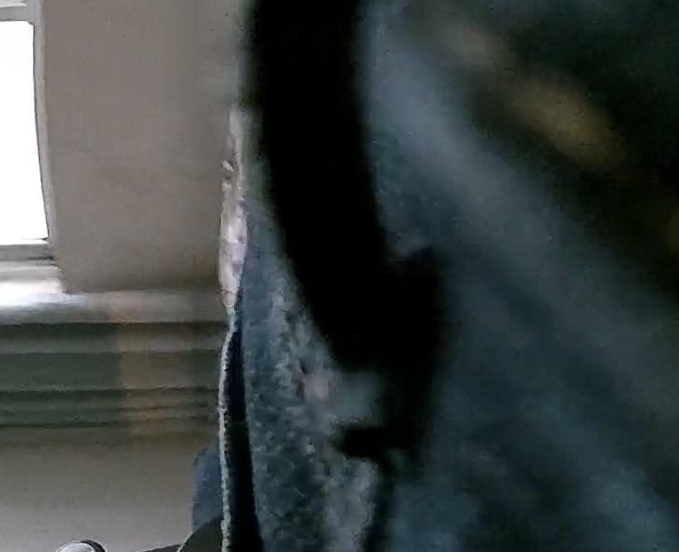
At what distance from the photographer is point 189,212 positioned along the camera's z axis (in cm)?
151.6

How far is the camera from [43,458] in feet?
5.96

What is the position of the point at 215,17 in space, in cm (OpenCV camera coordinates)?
(-29.4, -55.2, 117.0)

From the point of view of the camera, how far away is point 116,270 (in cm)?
158.8

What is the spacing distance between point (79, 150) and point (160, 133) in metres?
0.22

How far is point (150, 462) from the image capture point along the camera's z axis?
195.1 centimetres

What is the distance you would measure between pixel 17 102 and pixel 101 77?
457 millimetres

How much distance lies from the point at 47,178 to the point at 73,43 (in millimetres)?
364

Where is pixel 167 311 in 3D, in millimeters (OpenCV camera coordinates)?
(-481, 96, 1566)

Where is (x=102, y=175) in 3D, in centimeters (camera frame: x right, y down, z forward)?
(-61.4, -24.5, 138.1)

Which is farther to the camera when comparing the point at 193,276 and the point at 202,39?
the point at 193,276

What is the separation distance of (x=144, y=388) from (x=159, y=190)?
648 mm

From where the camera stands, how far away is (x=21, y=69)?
1381 millimetres

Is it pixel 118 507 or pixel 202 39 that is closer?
pixel 202 39

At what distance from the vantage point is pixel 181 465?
1.98 m

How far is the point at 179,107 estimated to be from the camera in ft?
4.28

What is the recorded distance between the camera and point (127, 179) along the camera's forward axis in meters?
1.41

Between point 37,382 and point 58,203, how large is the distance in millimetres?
590

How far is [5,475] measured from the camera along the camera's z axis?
1747 millimetres

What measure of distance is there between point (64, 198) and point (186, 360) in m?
0.60
